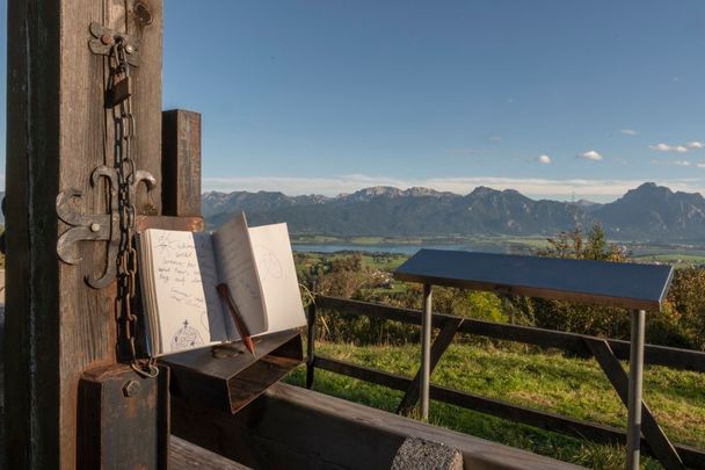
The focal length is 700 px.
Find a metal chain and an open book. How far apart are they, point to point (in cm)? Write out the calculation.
Metal chain: at (126, 210), depth ≈ 110.1 cm
Open book: at (208, 268), depth ≈ 116.1 cm
Offset in the image plane ≈ 14.8 cm
Depth offset = 116.1 - 110.1 = 6.0 cm
Total distance = sqrt(offset in the image plane^2 + depth offset^2) = sqrt(14.8^2 + 6.0^2) = 16.0 cm
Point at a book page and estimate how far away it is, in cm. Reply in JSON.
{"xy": [239, 275], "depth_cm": 115.8}
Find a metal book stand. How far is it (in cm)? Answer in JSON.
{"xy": [233, 370], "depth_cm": 110.3}
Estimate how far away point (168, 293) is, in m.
1.11
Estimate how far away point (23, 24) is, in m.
1.11
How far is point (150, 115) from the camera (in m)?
1.16
